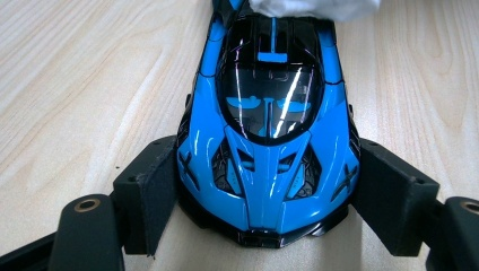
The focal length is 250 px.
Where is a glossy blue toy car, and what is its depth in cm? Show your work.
Pixel: (268, 139)
Edges: (186, 107), (358, 151)
Apparent size = sqrt((358 - 186)**2 + (151 - 107)**2) = 178 px
Actual size ~ 6.0 cm
Distance = focal length * actual size / apparent size = 250 * 6.0 / 178 = 8.4 cm
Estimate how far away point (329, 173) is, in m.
0.075
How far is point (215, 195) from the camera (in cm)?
7.5
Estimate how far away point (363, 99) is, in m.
0.128
